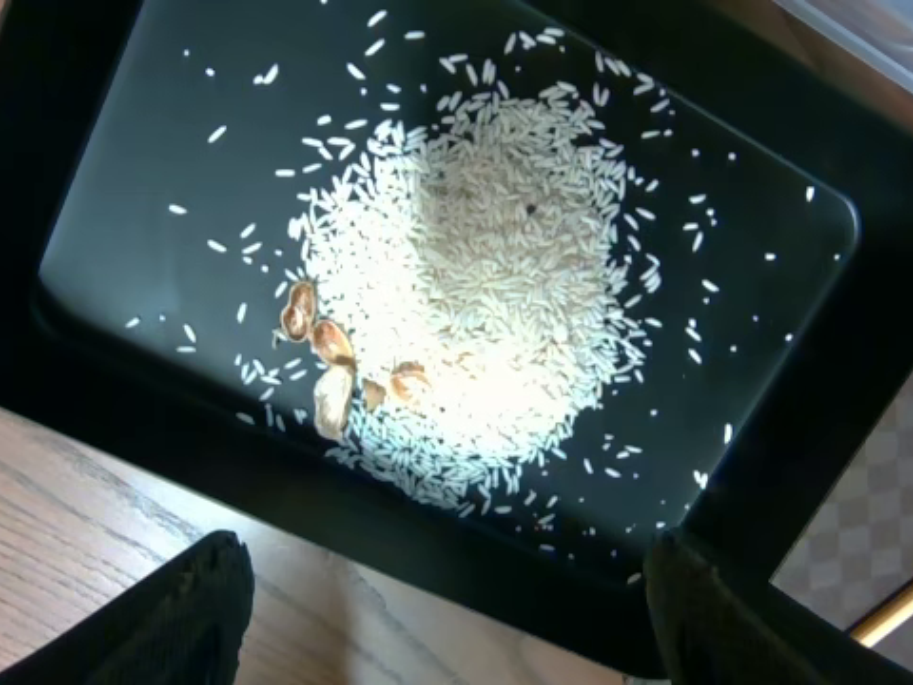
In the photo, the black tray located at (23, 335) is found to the left of the gripper.
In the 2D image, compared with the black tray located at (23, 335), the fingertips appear lower.
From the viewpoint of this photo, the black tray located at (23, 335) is 20 centimetres away.
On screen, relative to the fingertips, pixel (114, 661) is lower.
